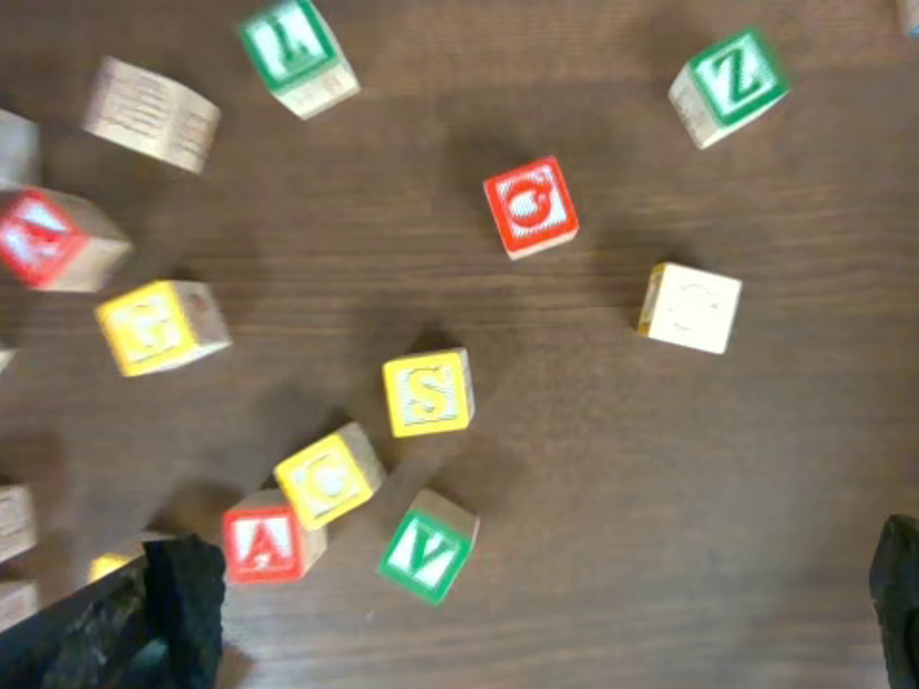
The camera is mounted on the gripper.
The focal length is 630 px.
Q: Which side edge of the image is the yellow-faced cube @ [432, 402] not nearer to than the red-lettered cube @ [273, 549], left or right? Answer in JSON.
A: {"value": "left"}
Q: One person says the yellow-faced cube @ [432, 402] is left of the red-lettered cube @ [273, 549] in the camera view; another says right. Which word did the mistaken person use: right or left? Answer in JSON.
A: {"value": "left"}
